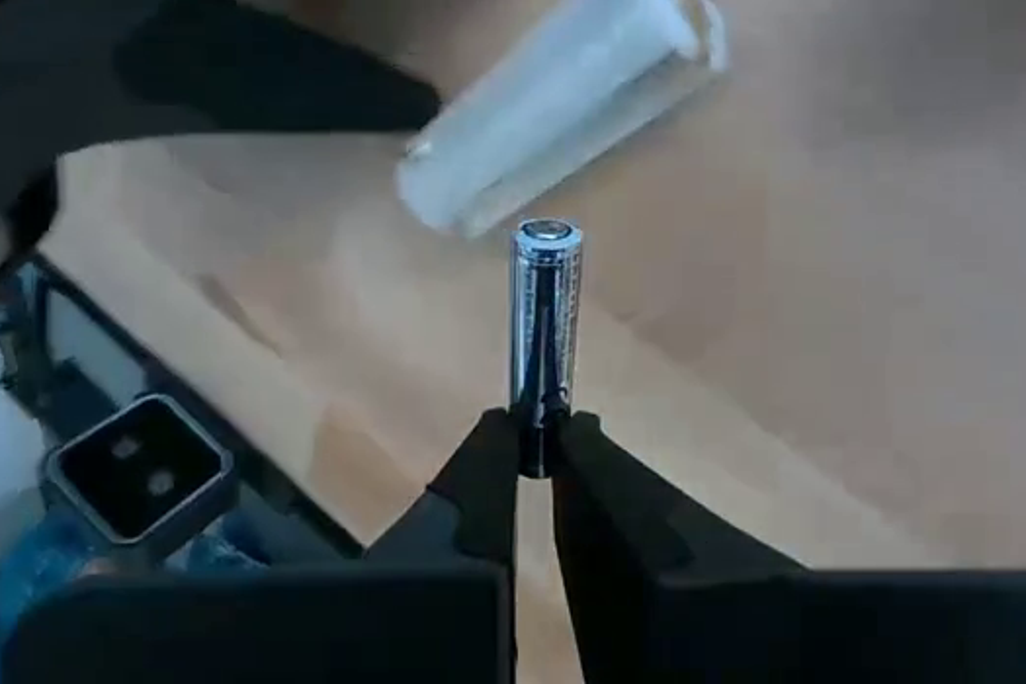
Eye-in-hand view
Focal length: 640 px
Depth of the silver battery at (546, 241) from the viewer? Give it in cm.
From where the picture was taken, the silver battery at (546, 241) is about 8.9 cm away.
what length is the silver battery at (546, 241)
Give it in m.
In real life, the silver battery at (546, 241) is about 0.028 m long.
